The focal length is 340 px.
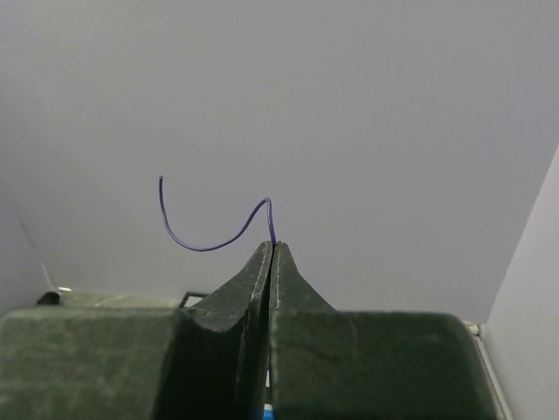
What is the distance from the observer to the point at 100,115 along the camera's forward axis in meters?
0.691

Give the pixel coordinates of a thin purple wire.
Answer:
(202, 250)

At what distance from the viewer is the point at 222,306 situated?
0.080 metres

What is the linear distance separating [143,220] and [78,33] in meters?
0.402

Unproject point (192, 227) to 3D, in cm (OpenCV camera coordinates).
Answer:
(-22.1, 4.6, 81.0)

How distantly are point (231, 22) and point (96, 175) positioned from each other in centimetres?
46.5

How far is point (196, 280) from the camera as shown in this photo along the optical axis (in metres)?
0.901

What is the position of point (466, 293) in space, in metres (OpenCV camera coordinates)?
(0.419, 0.197, 0.792)

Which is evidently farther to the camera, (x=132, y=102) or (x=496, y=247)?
(x=496, y=247)

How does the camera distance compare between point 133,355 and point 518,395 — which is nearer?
point 133,355

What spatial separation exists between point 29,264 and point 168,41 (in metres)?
0.741

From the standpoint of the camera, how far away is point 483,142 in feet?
1.987

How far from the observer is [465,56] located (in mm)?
532

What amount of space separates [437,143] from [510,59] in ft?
0.538

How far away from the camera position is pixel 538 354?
0.619 meters

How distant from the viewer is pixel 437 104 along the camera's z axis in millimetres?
581

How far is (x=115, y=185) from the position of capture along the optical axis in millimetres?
778

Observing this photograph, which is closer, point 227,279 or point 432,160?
point 432,160
